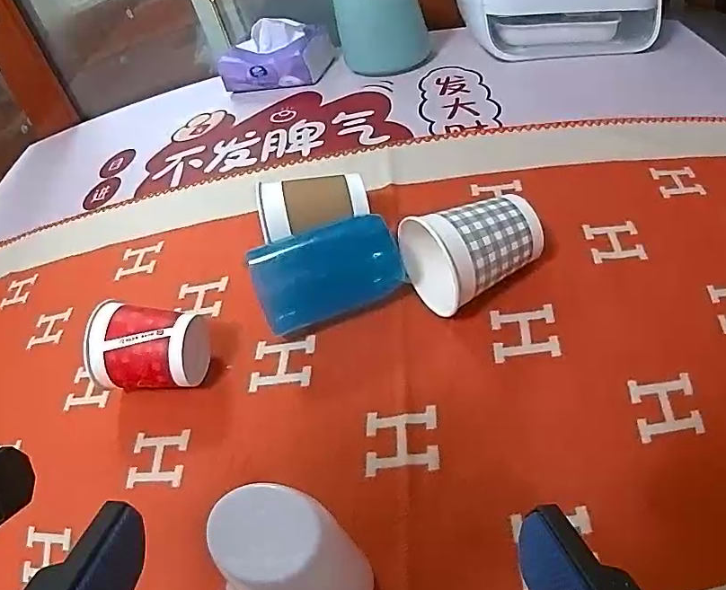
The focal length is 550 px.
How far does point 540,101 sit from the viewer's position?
1.891 feet

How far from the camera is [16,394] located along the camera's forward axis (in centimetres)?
44.1

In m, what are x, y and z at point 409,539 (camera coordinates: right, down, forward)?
(0.028, 0.139, 0.294)

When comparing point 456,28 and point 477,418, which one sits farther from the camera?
point 456,28

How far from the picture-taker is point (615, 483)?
0.290m

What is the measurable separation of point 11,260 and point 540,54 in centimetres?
72.7

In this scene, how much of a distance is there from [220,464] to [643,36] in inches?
28.38

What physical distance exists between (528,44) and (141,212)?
0.518 m

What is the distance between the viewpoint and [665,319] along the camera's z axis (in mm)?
357

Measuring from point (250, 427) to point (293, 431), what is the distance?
0.033 m

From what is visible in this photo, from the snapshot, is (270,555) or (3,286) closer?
(270,555)

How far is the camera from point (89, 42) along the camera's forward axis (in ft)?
2.575

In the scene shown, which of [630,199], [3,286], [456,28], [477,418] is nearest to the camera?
[477,418]

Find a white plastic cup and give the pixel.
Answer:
(289, 555)

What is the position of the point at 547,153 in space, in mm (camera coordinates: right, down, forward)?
(180, -142, 508)

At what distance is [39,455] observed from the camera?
38.8 cm

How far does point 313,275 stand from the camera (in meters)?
0.384

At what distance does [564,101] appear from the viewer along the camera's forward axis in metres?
0.571
